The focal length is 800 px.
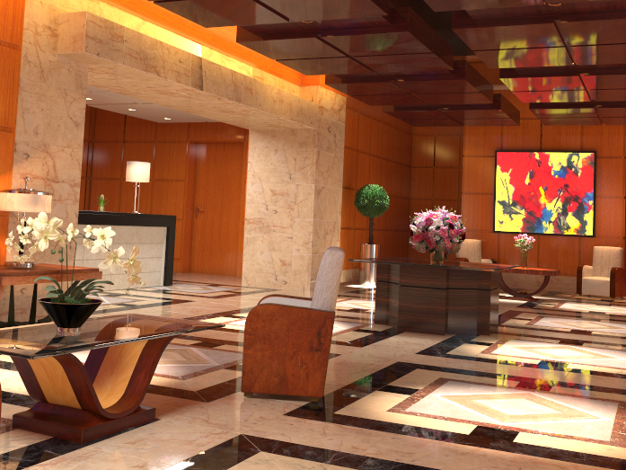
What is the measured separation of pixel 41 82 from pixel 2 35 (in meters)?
0.70

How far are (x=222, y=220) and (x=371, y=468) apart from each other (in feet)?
41.2

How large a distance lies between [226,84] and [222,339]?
4258 millimetres

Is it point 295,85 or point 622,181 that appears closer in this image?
point 295,85

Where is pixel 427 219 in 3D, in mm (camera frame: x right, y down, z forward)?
(1297, -180, 9157)

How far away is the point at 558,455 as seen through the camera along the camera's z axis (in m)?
4.24

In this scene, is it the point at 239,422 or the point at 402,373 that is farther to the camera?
the point at 402,373

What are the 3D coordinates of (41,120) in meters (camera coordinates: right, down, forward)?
(-2.73, -1.14, 7.85)

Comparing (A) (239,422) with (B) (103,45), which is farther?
(B) (103,45)

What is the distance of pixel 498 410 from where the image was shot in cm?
522

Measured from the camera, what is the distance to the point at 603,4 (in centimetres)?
767

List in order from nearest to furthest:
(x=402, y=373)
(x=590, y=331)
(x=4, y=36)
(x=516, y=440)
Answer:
(x=516, y=440), (x=402, y=373), (x=4, y=36), (x=590, y=331)

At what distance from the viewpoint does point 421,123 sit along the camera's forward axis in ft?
53.4

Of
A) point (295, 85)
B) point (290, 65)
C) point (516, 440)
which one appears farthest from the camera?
point (295, 85)

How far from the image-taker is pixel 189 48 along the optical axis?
10.3m

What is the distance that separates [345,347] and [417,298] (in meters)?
1.60

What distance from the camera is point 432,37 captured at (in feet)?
31.6

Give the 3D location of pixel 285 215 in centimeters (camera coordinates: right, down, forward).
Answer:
(-48, -34, 1372)

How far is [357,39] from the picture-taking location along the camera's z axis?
30.0ft

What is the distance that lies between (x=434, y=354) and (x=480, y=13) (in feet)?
11.5

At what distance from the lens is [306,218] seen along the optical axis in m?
13.6

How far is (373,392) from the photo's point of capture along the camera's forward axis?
5.55 metres

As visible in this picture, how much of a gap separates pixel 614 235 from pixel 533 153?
2.27m
